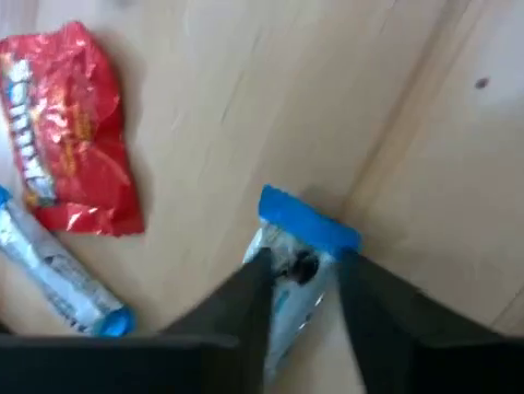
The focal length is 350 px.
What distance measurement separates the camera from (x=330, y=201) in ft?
0.368

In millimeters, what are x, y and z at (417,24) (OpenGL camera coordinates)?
(41, 46, -92)

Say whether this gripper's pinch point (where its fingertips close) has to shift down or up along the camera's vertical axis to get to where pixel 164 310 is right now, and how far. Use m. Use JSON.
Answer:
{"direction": "down", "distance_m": 0.028}

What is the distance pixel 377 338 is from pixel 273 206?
48 millimetres

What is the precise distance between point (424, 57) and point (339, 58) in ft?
0.075

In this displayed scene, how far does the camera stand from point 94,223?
0.483ft

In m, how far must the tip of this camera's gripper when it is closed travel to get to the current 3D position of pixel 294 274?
0.006

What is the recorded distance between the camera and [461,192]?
9.7 cm

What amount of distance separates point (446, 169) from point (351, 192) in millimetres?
28

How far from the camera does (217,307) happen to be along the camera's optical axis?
6.8 centimetres

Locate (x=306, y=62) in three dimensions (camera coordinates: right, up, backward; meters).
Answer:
(0.013, 0.040, -0.106)

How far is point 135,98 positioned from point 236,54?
0.044 meters

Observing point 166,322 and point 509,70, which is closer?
point 509,70

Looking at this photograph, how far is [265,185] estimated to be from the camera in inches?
4.45

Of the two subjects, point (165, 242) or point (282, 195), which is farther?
point (165, 242)

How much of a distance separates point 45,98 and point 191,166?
6.4cm

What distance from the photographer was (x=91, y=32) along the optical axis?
0.442 ft

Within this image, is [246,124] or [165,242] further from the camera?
[165,242]

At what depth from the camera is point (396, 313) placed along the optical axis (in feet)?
0.212

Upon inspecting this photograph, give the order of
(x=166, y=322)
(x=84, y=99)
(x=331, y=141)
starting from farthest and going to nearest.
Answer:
(x=166, y=322)
(x=84, y=99)
(x=331, y=141)

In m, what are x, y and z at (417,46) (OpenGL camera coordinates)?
(0.042, 0.040, -0.093)

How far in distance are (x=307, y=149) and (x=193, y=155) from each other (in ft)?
0.139

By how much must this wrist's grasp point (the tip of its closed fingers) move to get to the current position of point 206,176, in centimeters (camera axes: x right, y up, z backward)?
(-3.4, 2.8, -1.9)

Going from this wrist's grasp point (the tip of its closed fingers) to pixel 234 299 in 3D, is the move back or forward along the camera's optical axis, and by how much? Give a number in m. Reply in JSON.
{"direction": "back", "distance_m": 0.038}

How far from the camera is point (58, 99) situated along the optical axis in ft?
0.442

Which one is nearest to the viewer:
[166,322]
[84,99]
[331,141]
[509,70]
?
[509,70]

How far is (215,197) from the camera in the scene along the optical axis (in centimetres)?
12.9
